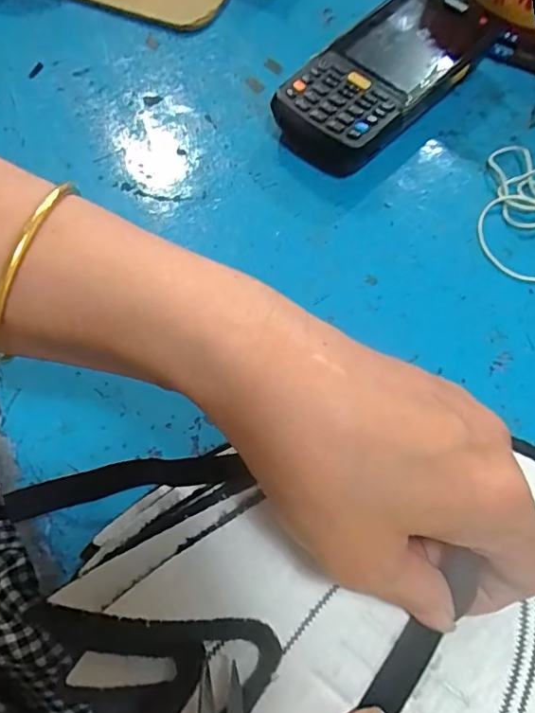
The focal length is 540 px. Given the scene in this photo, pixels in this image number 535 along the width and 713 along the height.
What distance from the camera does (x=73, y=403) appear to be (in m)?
0.259

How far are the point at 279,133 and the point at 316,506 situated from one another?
26.3cm

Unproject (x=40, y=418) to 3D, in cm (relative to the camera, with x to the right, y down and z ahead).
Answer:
(-10.7, 2.9, 25.5)

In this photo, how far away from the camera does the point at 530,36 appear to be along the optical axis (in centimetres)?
38.3

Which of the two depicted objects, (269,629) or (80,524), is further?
(80,524)

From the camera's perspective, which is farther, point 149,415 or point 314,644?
point 149,415

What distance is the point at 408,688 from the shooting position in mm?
188

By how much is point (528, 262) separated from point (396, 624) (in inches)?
8.11

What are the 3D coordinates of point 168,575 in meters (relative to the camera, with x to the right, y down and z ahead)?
(-0.036, 0.078, 0.193)

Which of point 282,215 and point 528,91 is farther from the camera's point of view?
point 528,91

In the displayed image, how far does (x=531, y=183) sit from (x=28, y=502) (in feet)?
1.047

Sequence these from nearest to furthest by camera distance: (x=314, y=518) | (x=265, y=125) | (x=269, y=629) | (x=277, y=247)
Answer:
(x=314, y=518)
(x=269, y=629)
(x=277, y=247)
(x=265, y=125)

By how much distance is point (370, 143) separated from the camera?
0.312 m

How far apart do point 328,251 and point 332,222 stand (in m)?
0.019

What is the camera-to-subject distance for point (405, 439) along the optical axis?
148mm

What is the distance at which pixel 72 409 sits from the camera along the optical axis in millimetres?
258

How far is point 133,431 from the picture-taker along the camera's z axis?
0.835 feet

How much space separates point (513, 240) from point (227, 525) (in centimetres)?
22.6

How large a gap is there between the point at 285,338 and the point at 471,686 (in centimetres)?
14.1

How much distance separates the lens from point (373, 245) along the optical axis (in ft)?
0.994

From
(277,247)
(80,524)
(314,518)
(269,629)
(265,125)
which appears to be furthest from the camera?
(265,125)

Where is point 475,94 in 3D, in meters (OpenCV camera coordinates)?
(0.139, -0.175, 0.364)

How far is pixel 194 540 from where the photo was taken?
198 mm
